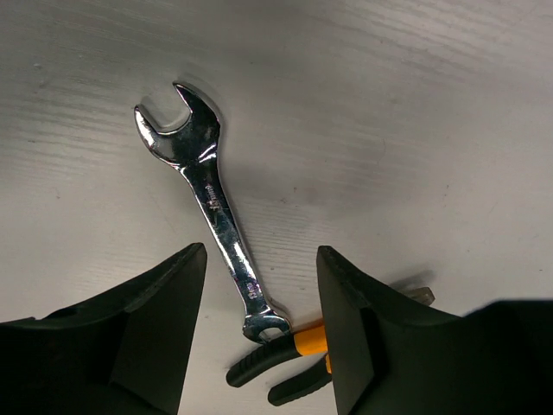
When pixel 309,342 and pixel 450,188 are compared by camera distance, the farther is pixel 309,342.
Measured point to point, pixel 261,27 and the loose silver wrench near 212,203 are 2.9 in apart.
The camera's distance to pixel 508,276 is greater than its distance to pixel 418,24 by 2.9 in.
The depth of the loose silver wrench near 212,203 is 5.9 in.
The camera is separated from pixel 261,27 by 4.5 in.
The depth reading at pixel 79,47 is 4.5 in.
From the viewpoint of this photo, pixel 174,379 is 4.2 in away.
